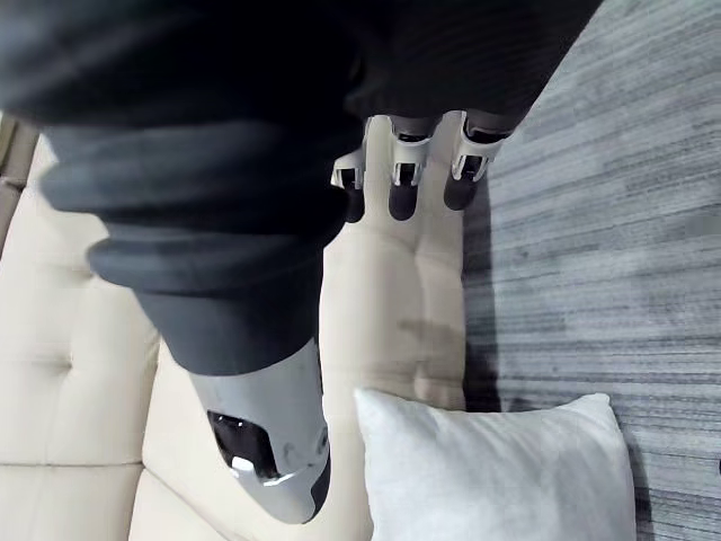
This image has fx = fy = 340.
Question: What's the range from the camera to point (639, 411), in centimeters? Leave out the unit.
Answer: 46.9

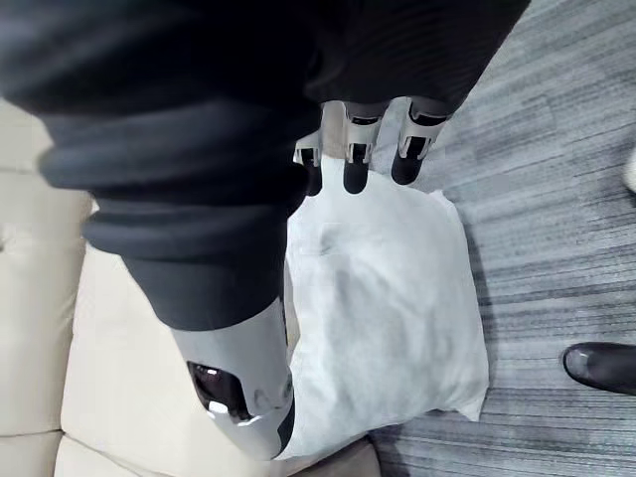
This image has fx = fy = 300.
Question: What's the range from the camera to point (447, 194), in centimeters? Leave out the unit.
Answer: 62.7

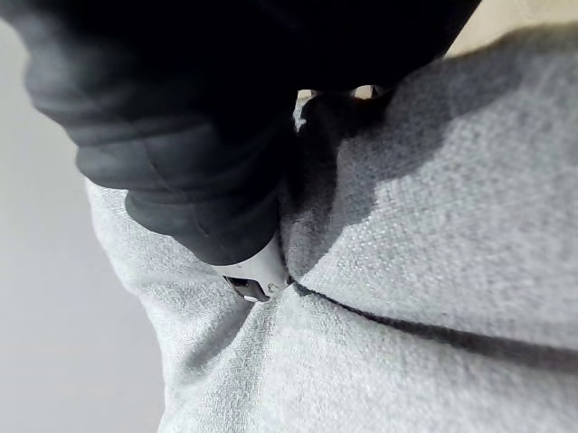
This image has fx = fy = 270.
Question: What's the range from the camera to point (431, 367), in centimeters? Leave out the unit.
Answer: 6.5

